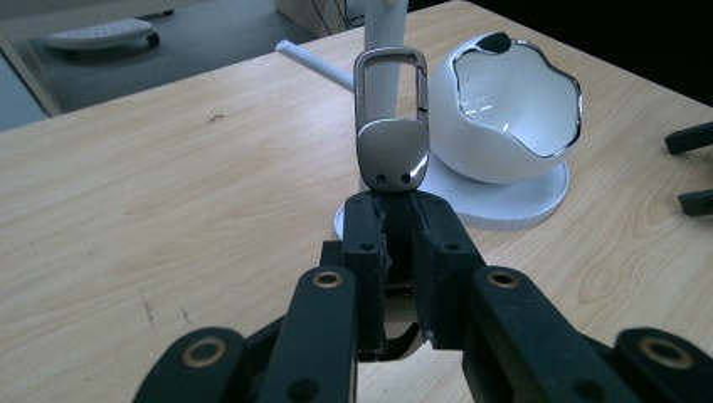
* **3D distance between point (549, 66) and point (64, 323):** 0.44 metres
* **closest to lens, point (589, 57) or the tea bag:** No tea bag visible
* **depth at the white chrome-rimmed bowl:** 0.36 metres
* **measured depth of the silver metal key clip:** 0.11 metres
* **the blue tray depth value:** Not in frame
